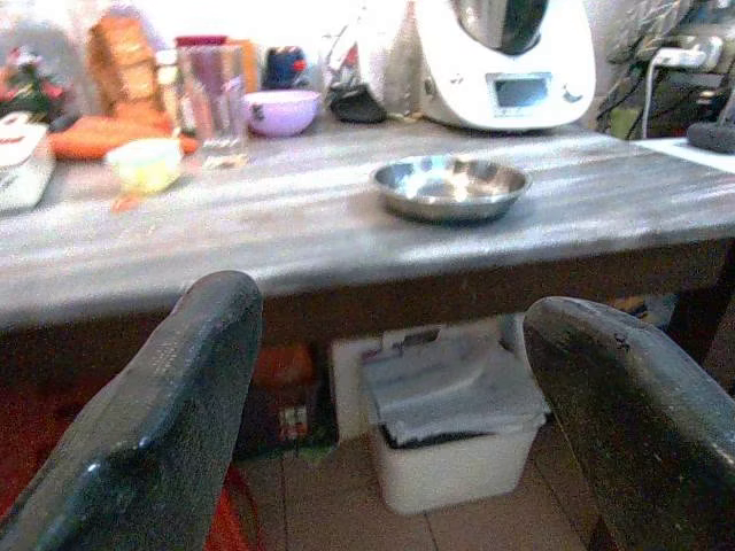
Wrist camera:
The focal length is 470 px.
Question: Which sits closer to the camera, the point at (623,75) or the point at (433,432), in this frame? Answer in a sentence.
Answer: In the comparison between the point at (623,75) and the point at (433,432), the closer to the camera is the point at (433,432).

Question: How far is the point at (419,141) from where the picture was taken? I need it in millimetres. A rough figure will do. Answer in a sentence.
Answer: In camera coordinates, the point at (419,141) has a depth of 755 mm.

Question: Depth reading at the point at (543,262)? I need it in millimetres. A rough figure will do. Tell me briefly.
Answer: The point at (543,262) sits 405 mm from the camera.

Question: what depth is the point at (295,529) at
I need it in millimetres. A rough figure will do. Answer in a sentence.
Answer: The estimated depth of the point at (295,529) from the camera is 926 mm.

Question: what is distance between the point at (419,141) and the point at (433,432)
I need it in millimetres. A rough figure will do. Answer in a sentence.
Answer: A string stretched from the point at (419,141) to the point at (433,432) would measure 509 mm.

